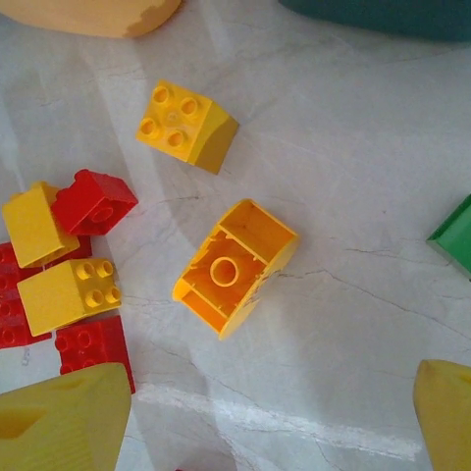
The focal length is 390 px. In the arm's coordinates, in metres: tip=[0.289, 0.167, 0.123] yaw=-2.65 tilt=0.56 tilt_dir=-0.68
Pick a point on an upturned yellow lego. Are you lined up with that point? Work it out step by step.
Upturned yellow lego: at (235, 266)
Spot straight below the gripper: (321, 315)
Error right in the image ≈ -0.033 m
Error up in the image ≈ 0.027 m
Image right, in the arm's axes = (cos(yaw), sin(yaw)) = (cos(-2.65), sin(-2.65)) = (-0.882, -0.472)
Image up, in the arm's axes = (-sin(yaw), cos(yaw)) = (0.472, -0.882)
Move = error right · image right + error up · image up = -0.033 · (-0.882, -0.472) + 0.027 · (0.472, -0.882) = (0.042, -0.008) m
Goal = tip + move = (0.289, 0.167) + (0.042, -0.008) = (0.331, 0.159) m
Distance to move = √(0.042² + (-0.008)²) = 0.043 m
Lined up (within 0.02 m)? 0.043 ≥ 0.02, so no
